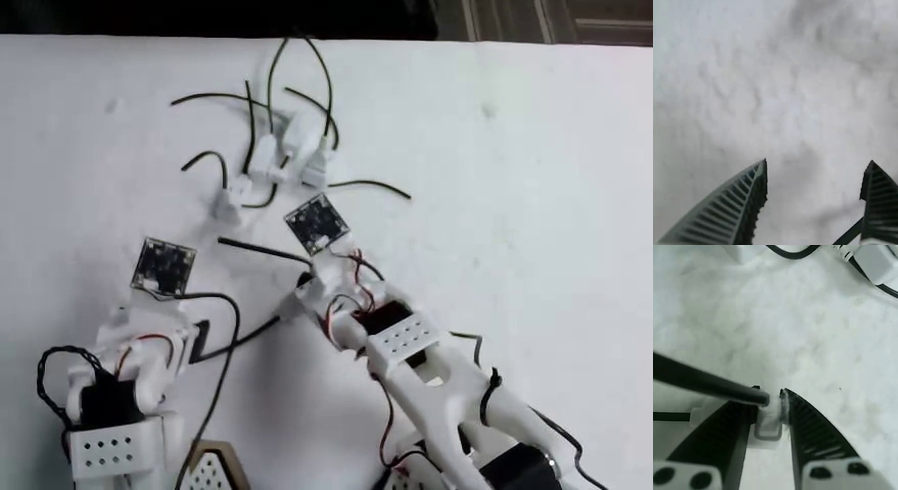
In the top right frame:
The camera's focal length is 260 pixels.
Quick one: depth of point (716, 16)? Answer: 208 mm.
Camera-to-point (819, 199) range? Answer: 162 mm.
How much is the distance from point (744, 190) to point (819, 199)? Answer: 74 mm.
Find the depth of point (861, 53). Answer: 171 mm.
